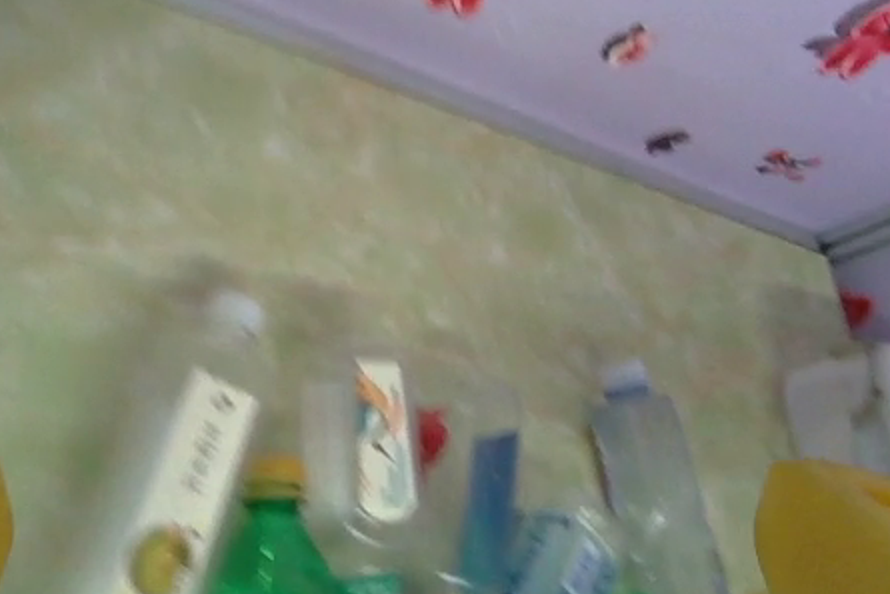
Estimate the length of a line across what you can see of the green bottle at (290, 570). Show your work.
Physical span: about 4.8 cm
Endpoints: (223, 570), (329, 570)
Apparent span = 329 - 223 = 106 px
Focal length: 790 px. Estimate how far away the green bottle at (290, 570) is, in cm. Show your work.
Distance from the camera = focal length * physical span / apparent span = 790 * 4.8 / 106 = 35.8 cm
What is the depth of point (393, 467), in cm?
38.9
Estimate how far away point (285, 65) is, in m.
0.55
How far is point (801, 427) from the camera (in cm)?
66.3
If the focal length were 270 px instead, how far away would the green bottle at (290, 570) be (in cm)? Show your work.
Distance from the camera = focal length * physical span / apparent span = 270 * 4.8 / 106 = 12.2 cm
